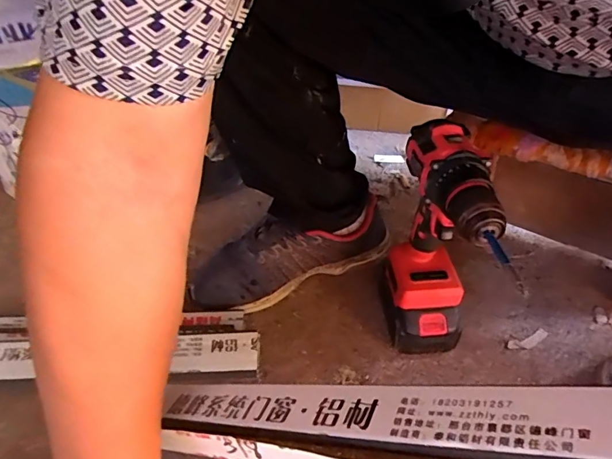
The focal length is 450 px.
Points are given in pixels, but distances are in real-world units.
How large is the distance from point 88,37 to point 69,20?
1.2cm

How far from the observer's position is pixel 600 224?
1.930 ft

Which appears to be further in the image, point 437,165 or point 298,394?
point 437,165

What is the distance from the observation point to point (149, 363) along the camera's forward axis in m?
0.261

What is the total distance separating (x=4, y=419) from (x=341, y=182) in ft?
1.438

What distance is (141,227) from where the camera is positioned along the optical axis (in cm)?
24.3

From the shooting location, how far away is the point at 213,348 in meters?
0.480

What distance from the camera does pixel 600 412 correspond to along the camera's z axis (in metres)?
0.163

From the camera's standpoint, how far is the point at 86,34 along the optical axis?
0.192 m

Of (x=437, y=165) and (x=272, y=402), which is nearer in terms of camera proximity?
(x=272, y=402)

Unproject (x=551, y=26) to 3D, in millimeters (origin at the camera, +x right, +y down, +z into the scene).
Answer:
(158, -130, 286)

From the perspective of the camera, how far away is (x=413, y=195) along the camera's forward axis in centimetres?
76.2

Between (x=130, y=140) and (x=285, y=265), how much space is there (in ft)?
1.165

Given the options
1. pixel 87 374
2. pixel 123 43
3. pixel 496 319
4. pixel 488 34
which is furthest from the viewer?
pixel 496 319

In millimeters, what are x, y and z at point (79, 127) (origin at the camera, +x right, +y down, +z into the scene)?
(-110, -50, 218)

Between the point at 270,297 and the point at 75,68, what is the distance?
412 millimetres

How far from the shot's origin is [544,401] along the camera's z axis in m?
0.178

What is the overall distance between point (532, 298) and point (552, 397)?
45.1cm

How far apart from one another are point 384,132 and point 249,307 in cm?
49.7

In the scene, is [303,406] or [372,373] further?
[372,373]

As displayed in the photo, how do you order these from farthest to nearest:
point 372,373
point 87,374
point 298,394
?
point 372,373
point 298,394
point 87,374

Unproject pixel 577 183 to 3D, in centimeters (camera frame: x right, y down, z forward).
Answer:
(36.7, -6.2, 60.5)

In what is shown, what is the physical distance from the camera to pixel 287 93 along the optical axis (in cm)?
42.0
